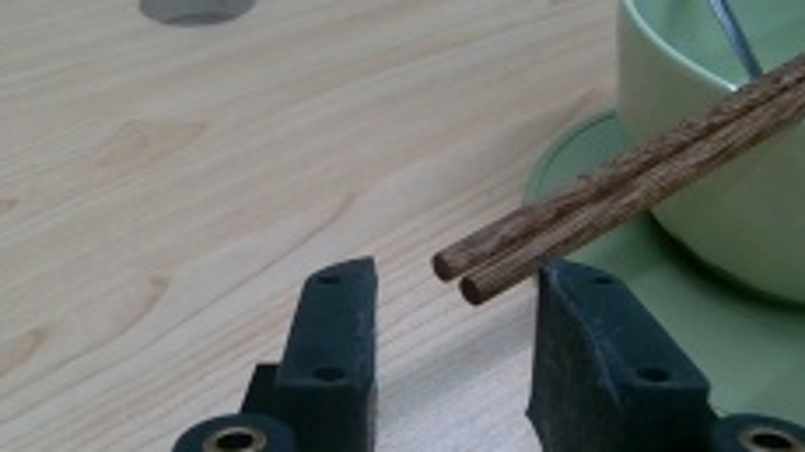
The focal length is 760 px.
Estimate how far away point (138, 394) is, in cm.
18.1
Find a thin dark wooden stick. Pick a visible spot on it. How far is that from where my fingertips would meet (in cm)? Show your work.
Where the fingertips would meet: at (446, 334), depth ≈ 11.4 cm
Thin dark wooden stick: at (547, 226), depth ≈ 9.6 cm
Forward = object depth - fingertip depth = 9.6 - 11.4 = -1.8 cm
Right of the fingertips ≈ 1.1 cm
Down from the fingertips ≈ -1.5 cm
Distance = √(forward² + right² + down²) = √((-1.8)² + 1.1² + (-1.5)²) = 2.6 cm
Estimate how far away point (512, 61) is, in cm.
30.2
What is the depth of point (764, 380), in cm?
18.5
